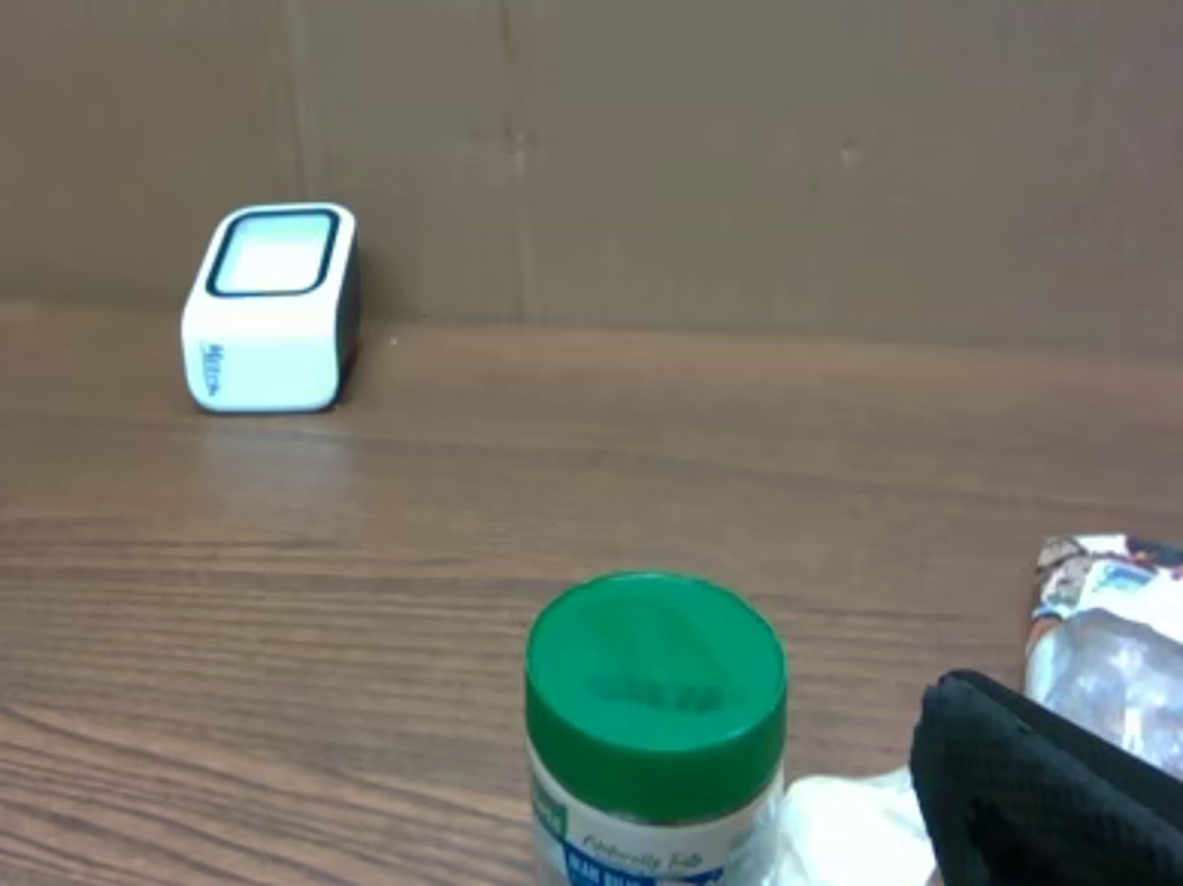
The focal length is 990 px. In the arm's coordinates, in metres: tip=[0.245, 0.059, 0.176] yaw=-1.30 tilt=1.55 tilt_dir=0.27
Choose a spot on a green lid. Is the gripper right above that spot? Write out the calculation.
Green lid: at (658, 663)
Spot straight below the gripper: below the image
Error right in the image ~ 0.043 m
Error up in the image ~ 0.116 m
Image right, in the arm's axes = (cos(yaw), sin(yaw)) = (cos(-1.30), sin(-1.30)) = (0.267, -0.964)
Image up, in the arm's axes = (-sin(yaw), cos(yaw)) = (0.964, 0.267)
Move = error right * image right + error up * image up = 0.043 * (0.267, -0.964) + 0.116 * (0.964, 0.267) = (0.123, -0.010) m
Target = tip + move = (0.245, 0.059) + (0.123, -0.010) = (0.368, 0.049) m
Distance to move = sqrt(0.123**2 + (-0.010)**2) = 0.123 m
Lined up (within 0.02 m)? 0.123 >= 0.02, so no
